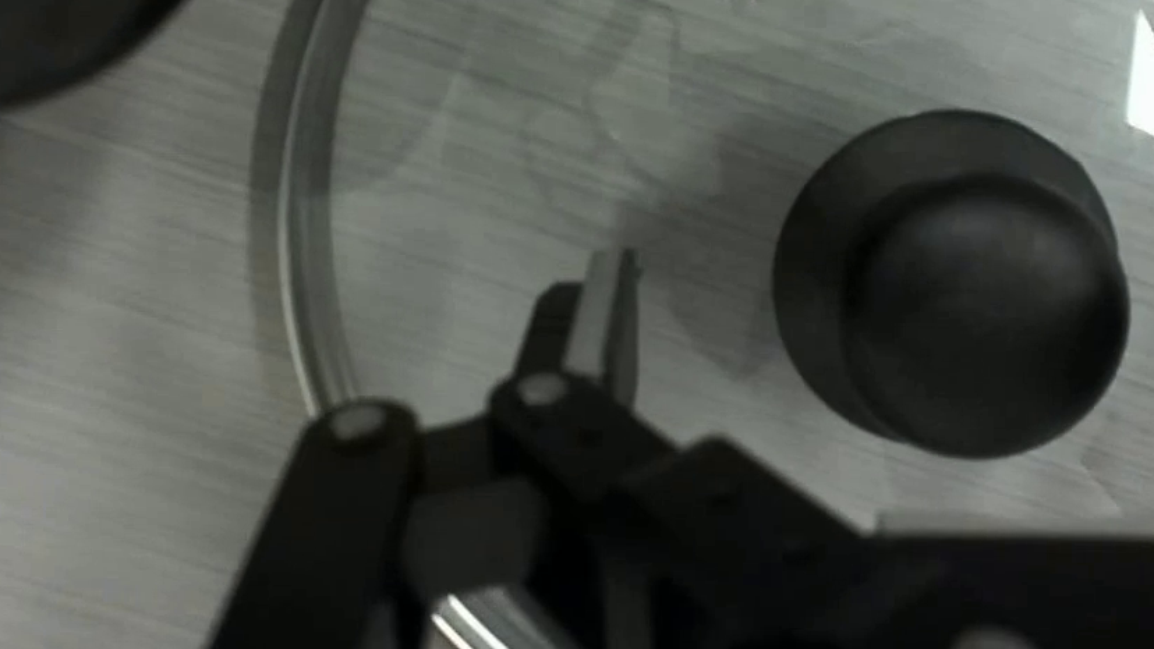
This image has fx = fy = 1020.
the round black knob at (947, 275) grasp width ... 2.1 inches
